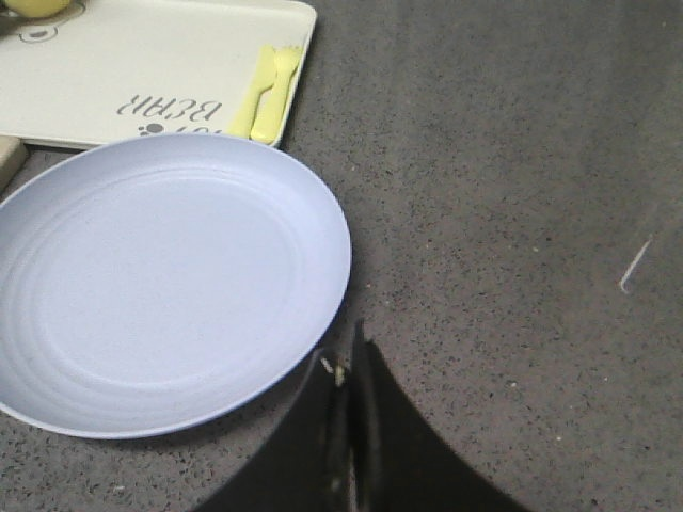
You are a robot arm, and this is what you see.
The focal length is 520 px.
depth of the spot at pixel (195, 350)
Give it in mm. About 302 millimeters.
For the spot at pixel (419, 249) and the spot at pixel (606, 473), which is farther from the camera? The spot at pixel (419, 249).
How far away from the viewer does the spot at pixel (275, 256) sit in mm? About 346 millimeters.
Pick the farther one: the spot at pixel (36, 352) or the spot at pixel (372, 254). The spot at pixel (372, 254).
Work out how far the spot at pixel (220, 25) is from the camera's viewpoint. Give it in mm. About 544 millimeters.
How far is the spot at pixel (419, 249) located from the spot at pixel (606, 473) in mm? About 165 millimeters.
